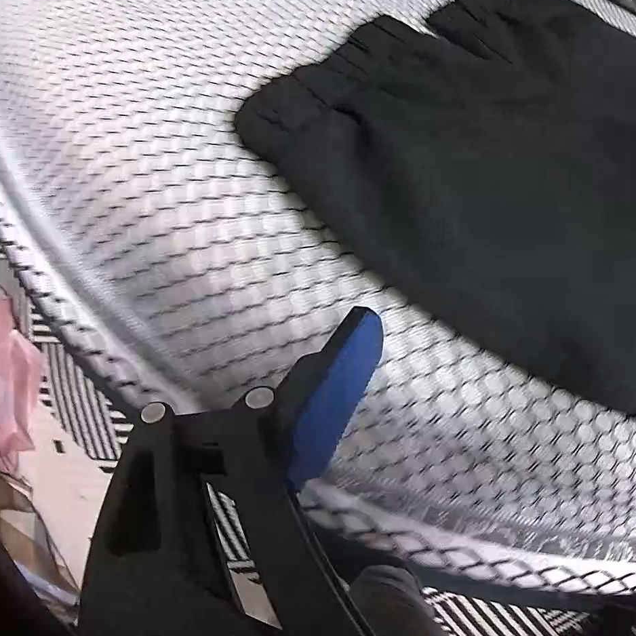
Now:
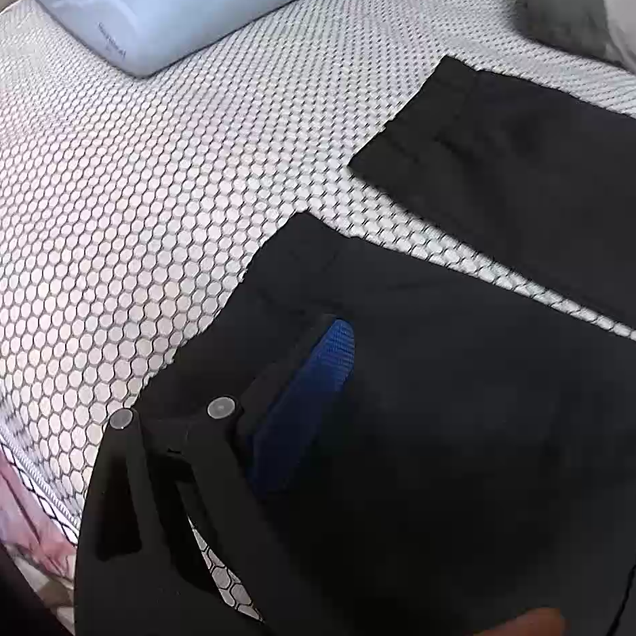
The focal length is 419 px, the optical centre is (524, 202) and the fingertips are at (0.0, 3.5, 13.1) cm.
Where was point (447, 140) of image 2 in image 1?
[504, 16]
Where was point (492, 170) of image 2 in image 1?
[540, 42]
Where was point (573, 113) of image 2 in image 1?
[596, 23]
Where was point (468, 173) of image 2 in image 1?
[522, 41]
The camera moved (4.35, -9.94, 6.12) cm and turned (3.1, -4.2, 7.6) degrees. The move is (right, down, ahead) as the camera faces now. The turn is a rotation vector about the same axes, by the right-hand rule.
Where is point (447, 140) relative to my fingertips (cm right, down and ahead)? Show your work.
Match in image 1: (504, 16)
Lens distortion: too large to triangulate
Depth by eye ≈ 30.2 cm
Right of the camera ≈ -5.7 cm
Down from the camera ≈ -4.5 cm
From the fingertips = (right, down, depth) − fingertips = (-5.7, -4.5, 30.2) − (0.0, 3.5, 13.1) = (-5.7, -8.0, 17.1) cm
Is that point where the fingertips would close? no
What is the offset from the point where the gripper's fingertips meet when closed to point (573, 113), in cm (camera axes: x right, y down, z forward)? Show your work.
Match in image 1: (596, 23)
Lens distortion: too large to triangulate
Depth by eye ≈ 36.6 cm
Right of the camera ≈ 4.4 cm
Down from the camera ≈ -7.9 cm
From the fingertips = (right, down, depth) − fingertips = (4.4, -7.9, 36.6) − (0.0, 3.5, 13.1) = (4.4, -11.4, 23.5) cm
Is that point where the fingertips would close? no
